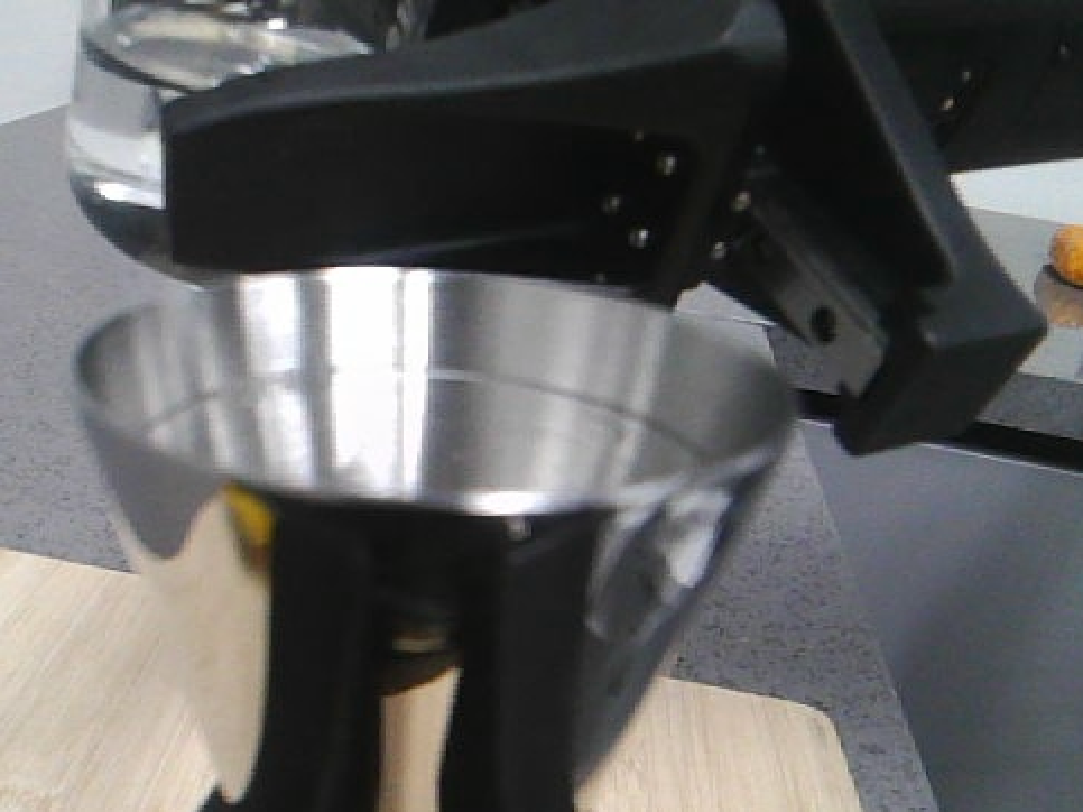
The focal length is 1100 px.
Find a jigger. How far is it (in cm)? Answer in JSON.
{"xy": [429, 505], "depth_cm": 5.4}
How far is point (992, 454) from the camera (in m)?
0.766
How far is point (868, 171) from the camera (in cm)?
14.0
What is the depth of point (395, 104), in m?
0.135
